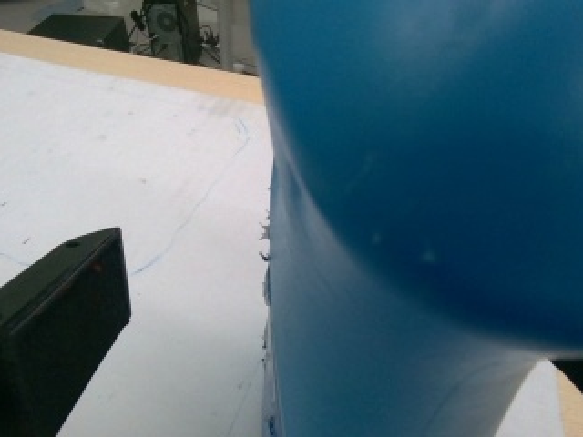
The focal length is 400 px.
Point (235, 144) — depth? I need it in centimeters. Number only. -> 29.4
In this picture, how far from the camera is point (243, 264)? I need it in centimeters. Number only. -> 21.3
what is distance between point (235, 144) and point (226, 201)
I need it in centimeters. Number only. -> 6.3
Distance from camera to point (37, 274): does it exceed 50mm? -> yes
